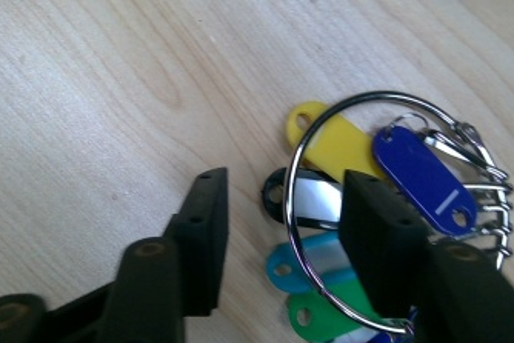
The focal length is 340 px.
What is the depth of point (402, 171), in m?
0.12
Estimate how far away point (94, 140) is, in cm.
12.0
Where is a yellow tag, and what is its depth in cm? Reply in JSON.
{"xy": [339, 149], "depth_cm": 12.2}
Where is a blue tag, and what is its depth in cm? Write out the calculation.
Pixel: (434, 189)
Edge pixels: (379, 131), (470, 231)
Size in the image = sqrt((470 - 379)^2 + (231 - 131)^2) = 135 px
Physical size ≈ 4.8 cm
Distance = focal length * physical size / size in the image = 340 * 4.8 / 135 = 12.1 cm
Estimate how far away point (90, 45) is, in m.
0.12
